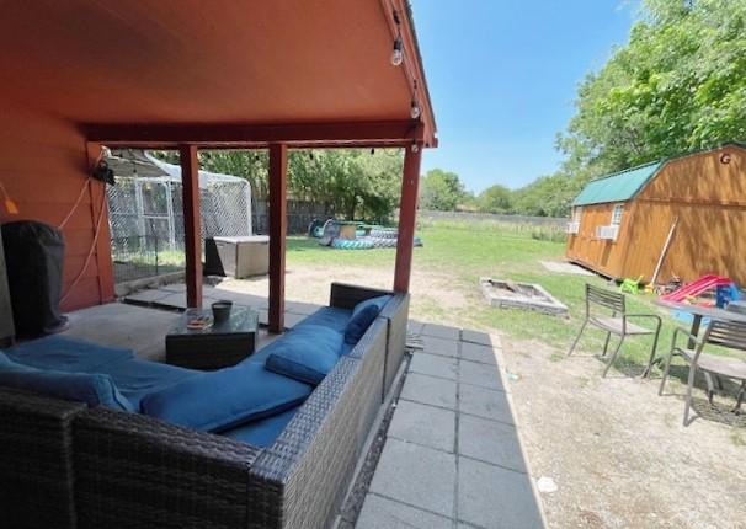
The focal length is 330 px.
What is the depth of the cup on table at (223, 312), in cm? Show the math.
Opposite edges: (221, 299), (221, 323)
Actual size ≈ 20.5 cm
Apparent size = 323 - 299 = 24 px
Depth = focal length * actual size / apparent size = 330 * 20.5 / 24 = 281.9 cm
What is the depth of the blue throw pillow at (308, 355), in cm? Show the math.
Opposite edges: (278, 341), (337, 362)
Actual size ≈ 31.0 cm
Apparent size = sqrt((337 - 278)^2 + (362 - 341)^2) = 63 px
Depth = focal length * actual size / apparent size = 330 * 31.0 / 63 = 162.4 cm
